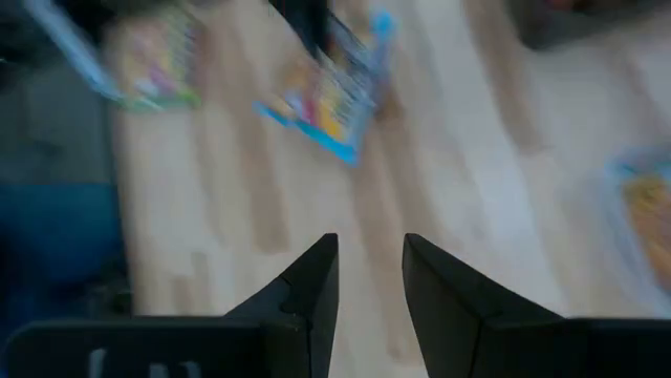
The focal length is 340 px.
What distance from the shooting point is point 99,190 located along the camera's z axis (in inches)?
19.57

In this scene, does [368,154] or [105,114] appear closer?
[368,154]

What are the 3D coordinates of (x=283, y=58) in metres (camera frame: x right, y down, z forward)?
(-0.073, -0.168, 0.434)

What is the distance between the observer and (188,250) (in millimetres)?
435

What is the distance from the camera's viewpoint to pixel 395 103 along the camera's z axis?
391 mm

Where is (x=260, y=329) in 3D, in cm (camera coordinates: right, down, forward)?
(-0.8, 1.4, 3.5)

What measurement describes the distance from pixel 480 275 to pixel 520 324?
0.029 metres

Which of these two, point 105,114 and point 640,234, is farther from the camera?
point 105,114

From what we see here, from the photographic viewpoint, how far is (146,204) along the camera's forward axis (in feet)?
1.502

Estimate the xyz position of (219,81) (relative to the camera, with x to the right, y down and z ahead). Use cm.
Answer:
(-16.2, -14.5, 45.3)

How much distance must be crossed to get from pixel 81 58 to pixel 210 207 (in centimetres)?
29.4

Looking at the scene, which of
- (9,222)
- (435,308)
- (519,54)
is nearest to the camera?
(435,308)

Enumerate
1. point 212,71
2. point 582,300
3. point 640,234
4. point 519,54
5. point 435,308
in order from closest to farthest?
point 435,308 → point 640,234 → point 582,300 → point 519,54 → point 212,71

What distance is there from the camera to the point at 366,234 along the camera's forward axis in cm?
38.2

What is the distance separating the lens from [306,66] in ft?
1.392

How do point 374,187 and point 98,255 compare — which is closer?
point 374,187

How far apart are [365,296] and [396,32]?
306 mm

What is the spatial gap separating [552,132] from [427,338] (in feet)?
1.110

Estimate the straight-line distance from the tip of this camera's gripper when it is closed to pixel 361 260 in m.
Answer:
0.277

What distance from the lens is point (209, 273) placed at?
1.393 ft

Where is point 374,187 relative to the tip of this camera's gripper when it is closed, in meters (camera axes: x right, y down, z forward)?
(0.027, -0.022, 0.276)

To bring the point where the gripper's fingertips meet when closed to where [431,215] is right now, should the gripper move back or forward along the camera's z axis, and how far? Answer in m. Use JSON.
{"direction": "forward", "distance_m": 0.257}

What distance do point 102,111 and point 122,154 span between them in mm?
80

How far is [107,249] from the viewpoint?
0.468 metres

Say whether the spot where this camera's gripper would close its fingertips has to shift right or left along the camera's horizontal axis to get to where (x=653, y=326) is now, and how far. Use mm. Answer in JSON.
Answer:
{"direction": "right", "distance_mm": 22}

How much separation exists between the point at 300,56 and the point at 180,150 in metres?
0.201

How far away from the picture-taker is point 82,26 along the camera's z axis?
49.8cm
